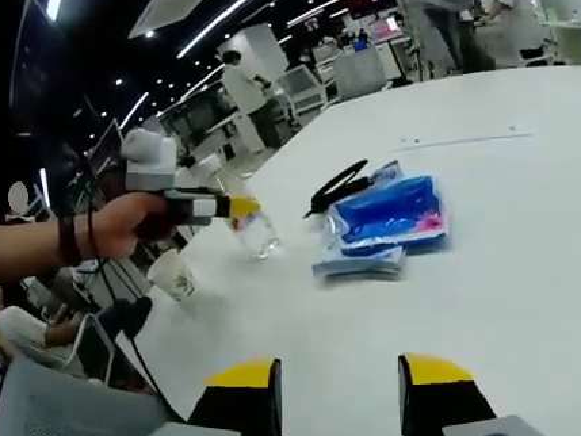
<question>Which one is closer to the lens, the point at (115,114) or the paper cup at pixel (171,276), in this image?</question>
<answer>the paper cup at pixel (171,276)</answer>
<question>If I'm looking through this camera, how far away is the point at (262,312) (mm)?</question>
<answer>351 millimeters</answer>
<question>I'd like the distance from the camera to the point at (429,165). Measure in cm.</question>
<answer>43.0 centimeters</answer>
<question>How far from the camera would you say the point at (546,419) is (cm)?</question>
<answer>9.4 centimeters</answer>
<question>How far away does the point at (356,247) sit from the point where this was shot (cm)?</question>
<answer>32.9 centimeters</answer>
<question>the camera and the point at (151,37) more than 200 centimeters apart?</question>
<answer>yes</answer>
